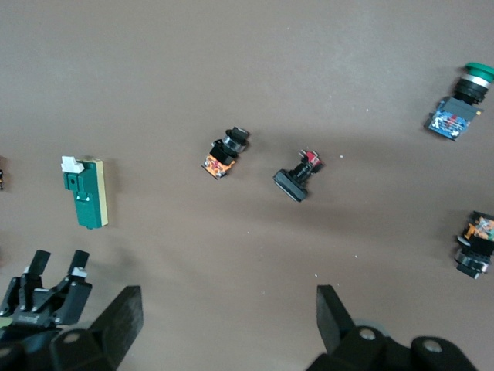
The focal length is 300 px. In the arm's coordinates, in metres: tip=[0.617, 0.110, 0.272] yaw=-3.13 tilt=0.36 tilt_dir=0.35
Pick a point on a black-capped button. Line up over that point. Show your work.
Black-capped button: pixel (296, 178)
Going straight down, the gripper lands at: (304, 187)
Error right in the picture: about -0.012 m
Error up in the picture: about 0.012 m
Picture right, in the arm's axes = (cos(yaw), sin(yaw)) = (cos(-3.13), sin(-3.13)) = (-1.000, -0.012)
Picture up, in the arm's axes = (-sin(yaw), cos(yaw)) = (0.012, -1.000)
Move = error right * picture right + error up * picture up = -0.012 * (-1.000, -0.012) + 0.012 * (0.012, -1.000) = (0.012, -0.012) m
New position = tip + move = (0.617, 0.110) + (0.012, -0.012) = (0.629, 0.098) m
Distance to move = sqrt(0.012^2 + (-0.012)^2) = 0.017 m
Lined up before moving (within 0.02 m)? 0.017 < 0.02, so yes
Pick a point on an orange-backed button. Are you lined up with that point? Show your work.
Orange-backed button: pixel (224, 151)
Going straight down, the gripper lands at: (304, 187)
Error right in the picture: about -0.113 m
Error up in the picture: about 0.047 m
Picture right, in the arm's axes = (cos(yaw), sin(yaw)) = (cos(-3.13), sin(-3.13)) = (-1.000, -0.012)
Picture up, in the arm's axes = (-sin(yaw), cos(yaw)) = (0.012, -1.000)
Move = error right * picture right + error up * picture up = -0.113 * (-1.000, -0.012) + 0.047 * (0.012, -1.000) = (0.114, -0.046) m
New position = tip + move = (0.617, 0.110) + (0.114, -0.046) = (0.731, 0.064) m
Distance to move = sqrt(0.114^2 + (-0.046)^2) = 0.123 m
Lined up (within 0.02 m)? 0.123 >= 0.02, so no
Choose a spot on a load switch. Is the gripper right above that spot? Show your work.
Load switch: pixel (87, 193)
Going straight down, the gripper lands at: (304, 187)
Error right in the picture: about -0.366 m
Error up in the picture: about -0.031 m
Picture right, in the arm's axes = (cos(yaw), sin(yaw)) = (cos(-3.13), sin(-3.13)) = (-1.000, -0.012)
Picture up, in the arm's axes = (-sin(yaw), cos(yaw)) = (0.012, -1.000)
Move = error right * picture right + error up * picture up = -0.366 * (-1.000, -0.012) + (-0.031) * (0.012, -1.000) = (0.366, 0.035) m
New position = tip + move = (0.617, 0.110) + (0.366, 0.035) = (0.983, 0.145) m
Distance to move = sqrt(0.366^2 + 0.035^2) = 0.368 m
Lined up (within 0.02 m)? 0.368 >= 0.02, so no
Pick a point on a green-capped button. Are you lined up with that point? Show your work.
Green-capped button: pixel (458, 105)
Going straight down, the gripper lands at: (304, 187)
Error right in the picture: about 0.167 m
Error up in the picture: about 0.106 m
Picture right, in the arm's axes = (cos(yaw), sin(yaw)) = (cos(-3.13), sin(-3.13)) = (-1.000, -0.012)
Picture up, in the arm's axes = (-sin(yaw), cos(yaw)) = (0.012, -1.000)
Move = error right * picture right + error up * picture up = 0.167 * (-1.000, -0.012) + 0.106 * (0.012, -1.000) = (-0.166, -0.108) m
New position = tip + move = (0.617, 0.110) + (-0.166, -0.108) = (0.451, 0.002) m
Distance to move = sqrt((-0.166)^2 + (-0.108)^2) = 0.198 m
Lined up (within 0.02 m)? 0.198 >= 0.02, so no
